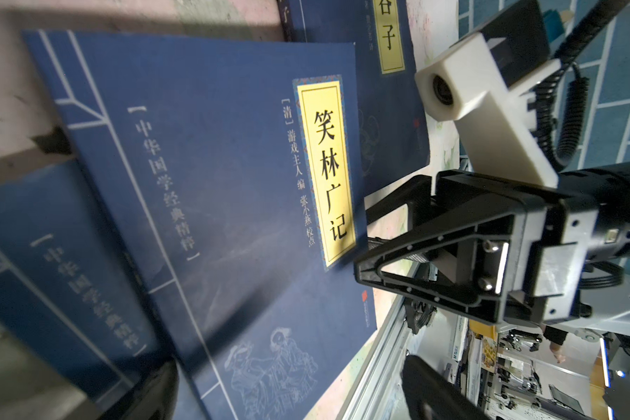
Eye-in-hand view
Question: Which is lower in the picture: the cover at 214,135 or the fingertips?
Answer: the fingertips

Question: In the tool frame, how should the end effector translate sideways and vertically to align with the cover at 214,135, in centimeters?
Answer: left: 2.8 cm, then up: 7.6 cm

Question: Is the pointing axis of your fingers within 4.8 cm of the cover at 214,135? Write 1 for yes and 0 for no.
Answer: 0

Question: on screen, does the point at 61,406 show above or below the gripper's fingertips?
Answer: below

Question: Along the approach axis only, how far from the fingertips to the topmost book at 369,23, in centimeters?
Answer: 13.9 cm

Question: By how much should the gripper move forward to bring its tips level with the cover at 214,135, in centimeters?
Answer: 3.0 cm

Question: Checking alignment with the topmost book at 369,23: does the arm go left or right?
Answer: right

